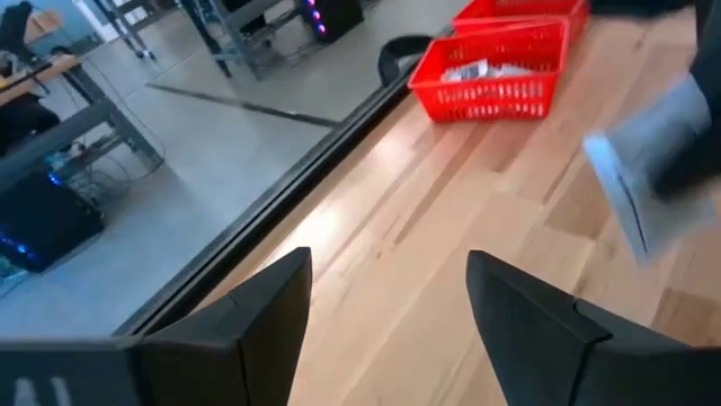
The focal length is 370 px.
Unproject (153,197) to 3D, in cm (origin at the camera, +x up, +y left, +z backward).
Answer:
(6.1, 137.3, -237.9)

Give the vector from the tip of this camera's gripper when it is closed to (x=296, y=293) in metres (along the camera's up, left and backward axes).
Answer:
(-0.001, 0.026, 0.023)

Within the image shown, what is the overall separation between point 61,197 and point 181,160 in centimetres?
73.6

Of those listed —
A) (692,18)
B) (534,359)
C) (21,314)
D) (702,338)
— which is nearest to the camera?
(534,359)

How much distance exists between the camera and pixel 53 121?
8.269 feet

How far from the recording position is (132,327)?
0.34m

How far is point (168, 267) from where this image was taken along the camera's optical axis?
181.8 centimetres

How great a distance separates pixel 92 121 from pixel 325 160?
2.80 metres

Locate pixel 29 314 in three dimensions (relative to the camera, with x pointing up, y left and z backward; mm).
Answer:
(-565, 1763, -1913)

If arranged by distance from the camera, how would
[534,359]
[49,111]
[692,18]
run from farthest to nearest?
[49,111] > [692,18] > [534,359]

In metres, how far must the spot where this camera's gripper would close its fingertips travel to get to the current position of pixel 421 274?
0.19

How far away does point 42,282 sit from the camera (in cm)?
209.8

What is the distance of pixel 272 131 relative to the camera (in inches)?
98.41

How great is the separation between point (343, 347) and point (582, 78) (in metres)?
0.38

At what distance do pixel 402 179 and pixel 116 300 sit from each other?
1925 mm

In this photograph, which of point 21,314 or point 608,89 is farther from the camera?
point 21,314

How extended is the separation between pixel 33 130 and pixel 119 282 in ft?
4.70

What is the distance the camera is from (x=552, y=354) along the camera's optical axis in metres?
0.07

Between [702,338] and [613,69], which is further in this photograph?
[613,69]

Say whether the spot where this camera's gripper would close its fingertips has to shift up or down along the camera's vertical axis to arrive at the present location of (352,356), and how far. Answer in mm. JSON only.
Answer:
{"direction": "down", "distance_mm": 89}

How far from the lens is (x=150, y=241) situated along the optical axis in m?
2.03

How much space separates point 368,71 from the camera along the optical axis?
2.68 metres

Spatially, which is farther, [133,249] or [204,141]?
[204,141]

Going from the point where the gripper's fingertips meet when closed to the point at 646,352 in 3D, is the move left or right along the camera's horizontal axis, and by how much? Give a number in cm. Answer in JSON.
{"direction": "right", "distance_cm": 2.9}

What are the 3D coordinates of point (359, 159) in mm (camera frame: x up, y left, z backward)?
(56, 4, -430)

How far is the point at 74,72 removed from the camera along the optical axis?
2526mm

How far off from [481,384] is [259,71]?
3690 millimetres
